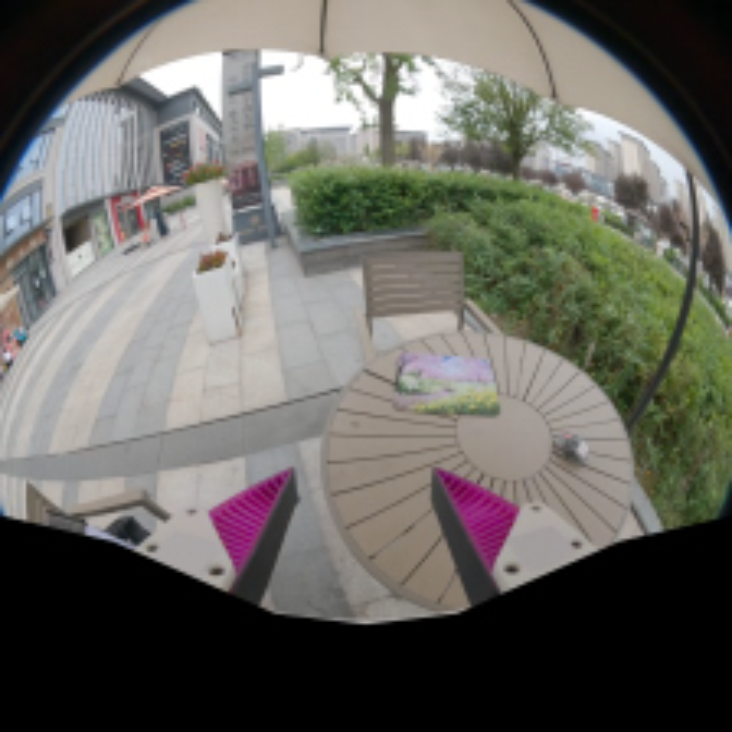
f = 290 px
[INFO] lens-to-grey chair at (410, 289) distance: 1.32 meters.
[INFO] can see the hedge: Yes.
[INFO] z offset point (263, 142) from point (517, 393): 2.70 meters.
[INFO] measured depth of the white planter at (220, 289): 2.13 meters.
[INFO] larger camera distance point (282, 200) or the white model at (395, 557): Not in frame.
[INFO] depth to point (357, 174): 3.02 meters.
